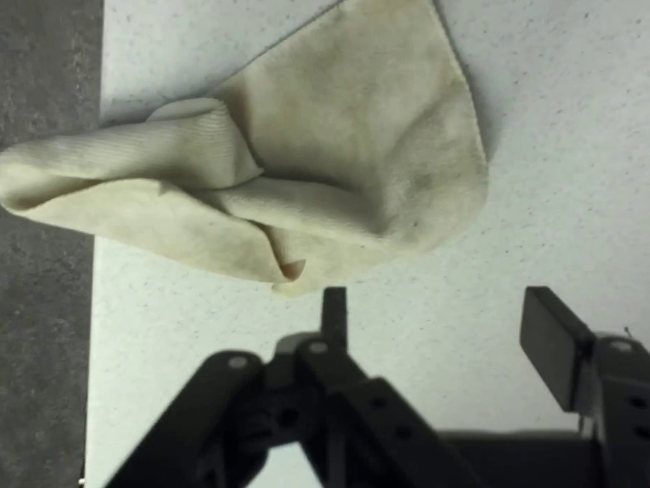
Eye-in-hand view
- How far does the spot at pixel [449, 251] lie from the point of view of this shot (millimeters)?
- Looks like 381 millimeters.
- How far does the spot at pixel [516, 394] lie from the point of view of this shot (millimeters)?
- Looks like 514 millimeters.
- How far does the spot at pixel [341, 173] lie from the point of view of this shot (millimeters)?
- Looks like 319 millimeters.
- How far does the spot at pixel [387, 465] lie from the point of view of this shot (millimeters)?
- Looks like 80 millimeters.
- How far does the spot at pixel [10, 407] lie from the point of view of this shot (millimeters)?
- Looks like 1532 millimeters.
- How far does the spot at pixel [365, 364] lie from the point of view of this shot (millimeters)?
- Looks like 442 millimeters.
